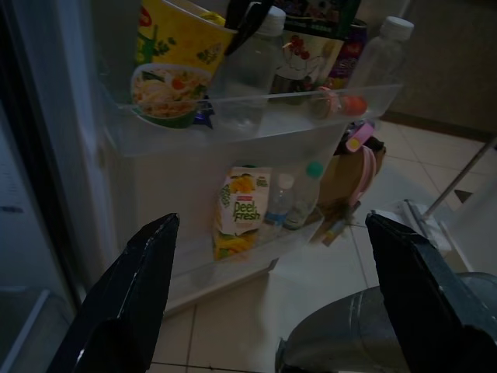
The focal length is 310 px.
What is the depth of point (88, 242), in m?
0.478
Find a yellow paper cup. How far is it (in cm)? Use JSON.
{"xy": [182, 47], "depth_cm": 24.5}
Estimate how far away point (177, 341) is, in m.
0.803
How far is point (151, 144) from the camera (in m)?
0.302
